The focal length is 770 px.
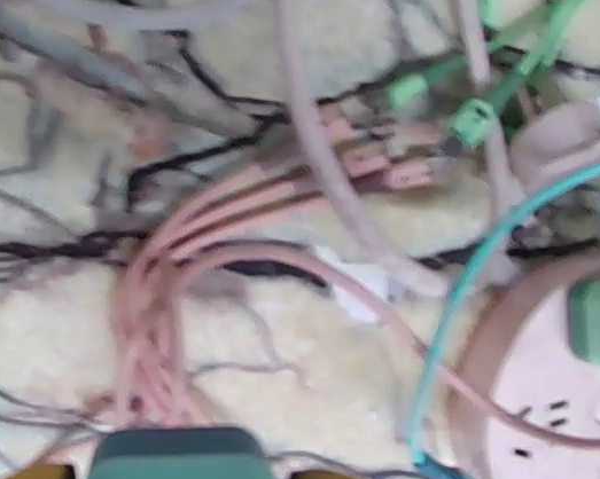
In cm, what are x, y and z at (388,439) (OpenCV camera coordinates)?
(3.1, 6.9, 25.6)

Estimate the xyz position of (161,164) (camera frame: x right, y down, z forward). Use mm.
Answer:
(-43, -23, 234)

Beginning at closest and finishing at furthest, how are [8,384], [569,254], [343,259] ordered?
[8,384] < [343,259] < [569,254]

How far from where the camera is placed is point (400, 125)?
0.825 feet

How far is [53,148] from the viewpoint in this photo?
226mm

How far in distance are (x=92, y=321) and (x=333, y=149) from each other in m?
0.093

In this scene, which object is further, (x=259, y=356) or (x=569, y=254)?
(x=569, y=254)

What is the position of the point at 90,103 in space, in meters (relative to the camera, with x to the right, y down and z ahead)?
(-0.064, -0.041, 0.227)

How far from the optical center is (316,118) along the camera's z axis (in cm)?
23.8

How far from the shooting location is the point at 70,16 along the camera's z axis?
20.9 centimetres

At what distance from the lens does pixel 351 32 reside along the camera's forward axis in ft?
0.807

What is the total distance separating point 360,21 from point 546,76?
0.243 feet

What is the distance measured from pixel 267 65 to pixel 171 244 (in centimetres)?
6.4

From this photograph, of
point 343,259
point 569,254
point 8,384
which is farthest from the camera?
point 569,254

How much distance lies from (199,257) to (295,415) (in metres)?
0.062

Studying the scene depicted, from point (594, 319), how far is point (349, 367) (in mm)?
81

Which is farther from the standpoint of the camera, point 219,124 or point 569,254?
point 569,254

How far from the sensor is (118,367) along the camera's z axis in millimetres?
234

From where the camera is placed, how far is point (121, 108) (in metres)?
0.230

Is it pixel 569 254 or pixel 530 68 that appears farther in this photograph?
pixel 569 254

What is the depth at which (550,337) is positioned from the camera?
236mm

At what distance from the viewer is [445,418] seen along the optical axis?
26.1 centimetres

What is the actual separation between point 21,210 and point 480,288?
15.4cm
